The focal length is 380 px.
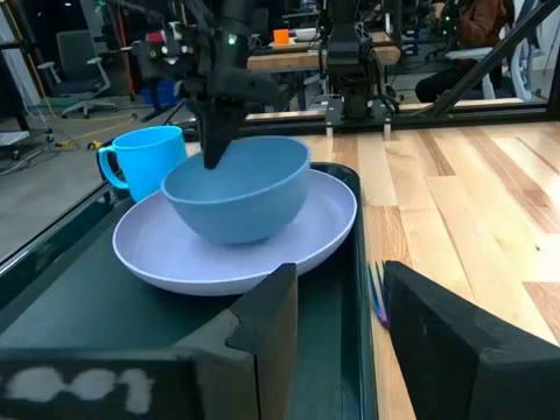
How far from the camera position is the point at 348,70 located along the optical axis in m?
0.641

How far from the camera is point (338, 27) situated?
0.620 meters

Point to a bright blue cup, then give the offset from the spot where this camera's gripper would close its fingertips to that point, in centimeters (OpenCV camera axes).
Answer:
(146,158), offset (-18.3, -8.4, 37.3)

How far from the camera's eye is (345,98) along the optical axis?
0.694 metres

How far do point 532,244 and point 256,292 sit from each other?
1.197ft

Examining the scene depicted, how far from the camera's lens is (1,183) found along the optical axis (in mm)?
2776

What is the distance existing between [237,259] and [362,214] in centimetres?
14.6

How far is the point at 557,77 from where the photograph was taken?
2.018 ft

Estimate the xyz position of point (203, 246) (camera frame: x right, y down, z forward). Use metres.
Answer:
(-0.081, 0.040, 0.415)

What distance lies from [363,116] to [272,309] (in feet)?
2.232

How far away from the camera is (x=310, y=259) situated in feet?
0.999

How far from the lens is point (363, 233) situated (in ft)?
1.252

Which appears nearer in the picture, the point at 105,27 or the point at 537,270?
the point at 537,270

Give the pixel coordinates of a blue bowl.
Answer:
(239, 188)

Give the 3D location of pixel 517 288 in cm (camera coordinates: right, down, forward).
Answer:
(19.8, 6.6, 29.8)

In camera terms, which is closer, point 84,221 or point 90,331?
point 90,331

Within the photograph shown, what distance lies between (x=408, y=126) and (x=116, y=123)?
360.6 cm

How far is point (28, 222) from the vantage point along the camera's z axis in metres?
2.178

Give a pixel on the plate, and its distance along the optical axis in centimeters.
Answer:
(156, 263), 39.0 centimeters

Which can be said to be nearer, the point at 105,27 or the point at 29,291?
the point at 29,291
